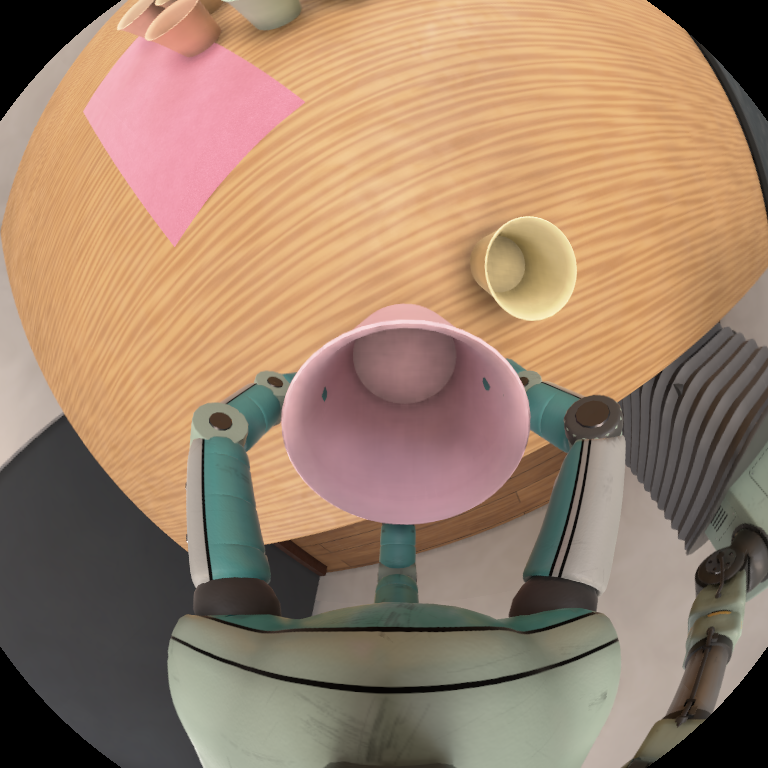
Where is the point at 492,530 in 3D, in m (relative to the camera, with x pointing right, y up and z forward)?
(0.719, -0.971, 1.588)

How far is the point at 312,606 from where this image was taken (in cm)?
158.8

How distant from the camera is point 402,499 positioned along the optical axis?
117 millimetres

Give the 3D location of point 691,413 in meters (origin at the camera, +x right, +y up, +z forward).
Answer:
(0.521, -0.050, 0.265)

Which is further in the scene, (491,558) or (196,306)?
(491,558)

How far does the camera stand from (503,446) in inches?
3.91

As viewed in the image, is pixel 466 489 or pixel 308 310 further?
pixel 308 310

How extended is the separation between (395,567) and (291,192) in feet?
1.098

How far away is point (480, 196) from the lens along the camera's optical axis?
23.5cm

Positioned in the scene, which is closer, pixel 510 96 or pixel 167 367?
pixel 510 96

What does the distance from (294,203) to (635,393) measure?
69.9cm

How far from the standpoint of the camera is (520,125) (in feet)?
0.619

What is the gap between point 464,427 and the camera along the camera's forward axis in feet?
0.439

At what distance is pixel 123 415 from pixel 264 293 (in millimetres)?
439

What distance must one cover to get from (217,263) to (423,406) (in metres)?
0.294

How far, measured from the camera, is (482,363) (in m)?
0.108

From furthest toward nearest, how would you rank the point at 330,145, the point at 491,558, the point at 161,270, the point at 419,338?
1. the point at 491,558
2. the point at 161,270
3. the point at 330,145
4. the point at 419,338

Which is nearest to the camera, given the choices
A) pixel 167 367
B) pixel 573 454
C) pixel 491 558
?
pixel 573 454

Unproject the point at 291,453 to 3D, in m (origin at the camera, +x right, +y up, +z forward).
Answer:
(-0.033, -0.025, 0.096)

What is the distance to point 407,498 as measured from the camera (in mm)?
118

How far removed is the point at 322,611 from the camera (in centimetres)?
162.7

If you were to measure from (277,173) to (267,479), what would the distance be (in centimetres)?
44.1

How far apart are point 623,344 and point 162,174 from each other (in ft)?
2.220
